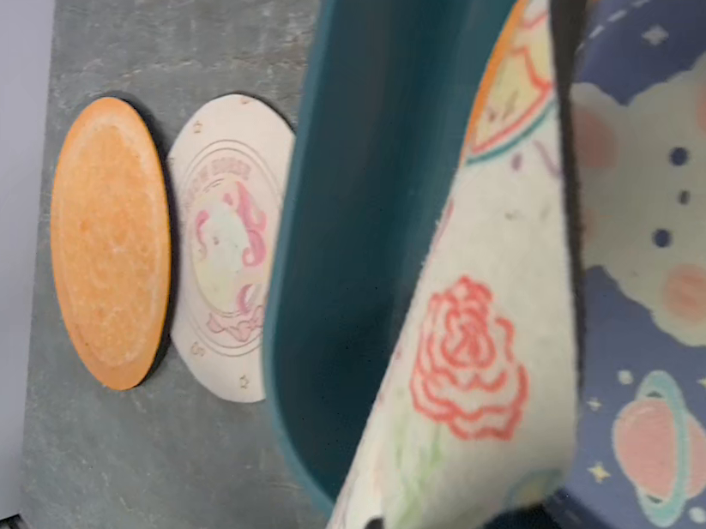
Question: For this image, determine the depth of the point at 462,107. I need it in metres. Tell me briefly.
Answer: Approximately 0.236 m.

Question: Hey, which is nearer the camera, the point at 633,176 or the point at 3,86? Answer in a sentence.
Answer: The closer one is the point at 633,176.

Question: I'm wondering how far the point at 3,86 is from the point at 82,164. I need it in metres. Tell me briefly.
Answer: Roughly 0.131 m in a straight line.

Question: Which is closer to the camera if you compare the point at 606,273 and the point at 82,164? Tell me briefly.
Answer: Closer: the point at 606,273

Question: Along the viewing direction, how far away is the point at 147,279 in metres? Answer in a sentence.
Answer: I'd estimate 0.428 m.

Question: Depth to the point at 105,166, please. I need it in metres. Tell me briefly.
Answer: 0.466 m.

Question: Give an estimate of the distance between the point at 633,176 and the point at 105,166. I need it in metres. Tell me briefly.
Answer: Somewhere around 0.410 m.

